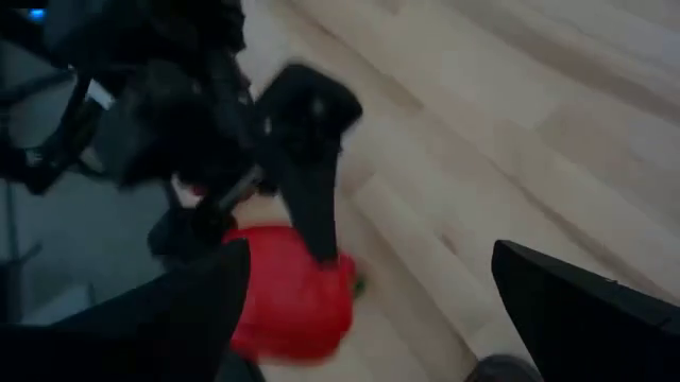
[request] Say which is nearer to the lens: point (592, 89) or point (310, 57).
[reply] Point (592, 89)
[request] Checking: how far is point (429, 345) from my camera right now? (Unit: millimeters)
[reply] 319 mm
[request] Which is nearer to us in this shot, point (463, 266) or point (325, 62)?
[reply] Point (463, 266)
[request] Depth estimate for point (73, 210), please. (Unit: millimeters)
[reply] 2075 mm
